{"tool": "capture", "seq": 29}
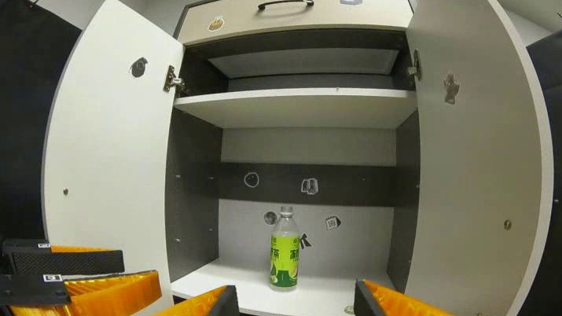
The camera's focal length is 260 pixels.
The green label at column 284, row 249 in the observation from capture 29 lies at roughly 494 millimeters from the camera.
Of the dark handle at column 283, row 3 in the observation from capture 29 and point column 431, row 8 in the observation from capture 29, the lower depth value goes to point column 431, row 8 in the observation from capture 29.
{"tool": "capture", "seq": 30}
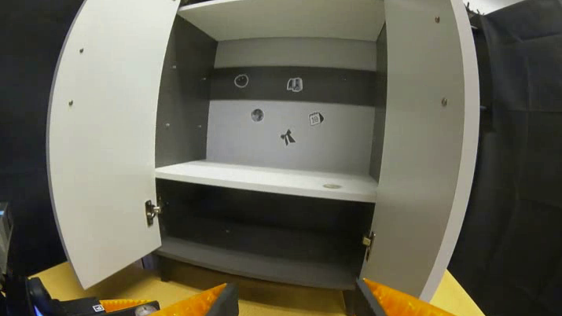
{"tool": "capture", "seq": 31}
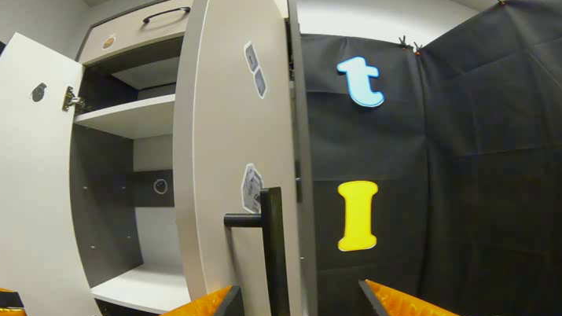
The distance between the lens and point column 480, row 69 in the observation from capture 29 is 169 millimeters.
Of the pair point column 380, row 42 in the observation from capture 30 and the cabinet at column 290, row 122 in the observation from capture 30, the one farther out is the cabinet at column 290, row 122 in the observation from capture 30.
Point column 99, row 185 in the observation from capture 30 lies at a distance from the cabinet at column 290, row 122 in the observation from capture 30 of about 515 millimeters.
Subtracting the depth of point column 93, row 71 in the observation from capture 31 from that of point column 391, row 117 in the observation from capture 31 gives 639 millimeters.
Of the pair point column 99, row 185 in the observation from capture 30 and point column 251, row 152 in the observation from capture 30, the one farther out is point column 251, row 152 in the observation from capture 30.
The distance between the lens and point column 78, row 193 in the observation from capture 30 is 315 millimeters.
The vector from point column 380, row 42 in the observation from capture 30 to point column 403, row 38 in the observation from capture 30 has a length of 285 millimeters.
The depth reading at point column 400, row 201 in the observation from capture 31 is 1044 millimeters.
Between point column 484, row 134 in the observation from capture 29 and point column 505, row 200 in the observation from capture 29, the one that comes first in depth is point column 505, row 200 in the observation from capture 29.
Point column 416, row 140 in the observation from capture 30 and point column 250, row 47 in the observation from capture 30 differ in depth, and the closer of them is point column 416, row 140 in the observation from capture 30.
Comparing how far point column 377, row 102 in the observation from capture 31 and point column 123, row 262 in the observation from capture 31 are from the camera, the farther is point column 377, row 102 in the observation from capture 31.
